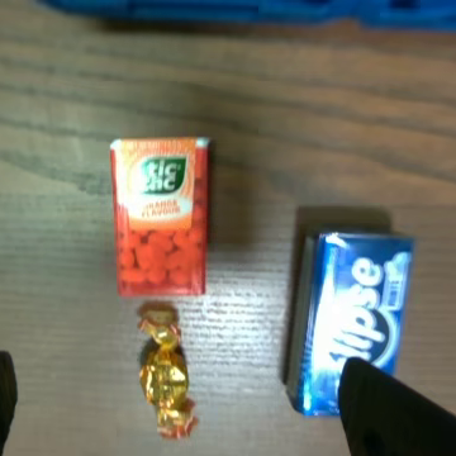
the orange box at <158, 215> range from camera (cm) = 16.1
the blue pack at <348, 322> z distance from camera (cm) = 15.8
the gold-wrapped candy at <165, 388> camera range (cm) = 17.8
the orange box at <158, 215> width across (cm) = 3.7
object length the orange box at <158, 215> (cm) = 6.3
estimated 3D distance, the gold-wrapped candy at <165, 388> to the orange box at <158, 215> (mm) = 76
